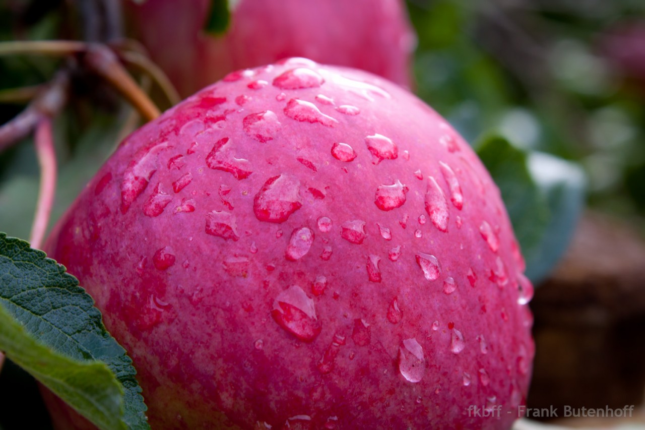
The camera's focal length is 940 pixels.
Need the closer of the spot at pixel (441, 232) and the reddish stem near (45, 181) to the camera.
Answer:
the spot at pixel (441, 232)
Can you measure the reddish stem near (45, 181) to the red apple near (306, 260) in metres? Round it.
Answer:
0.06 meters
Where along the depth axis is the spot at pixel (318, 251), counting from the camera in metres? Round it.
Answer:
0.13 meters
Depth to the red apple near (306, 260), please. [metres] Round it.
Answer:
0.13 meters
What's the distance from my viewpoint to the small water droplet near (297, 314) in metres? Round it.
Answer:
0.13 meters
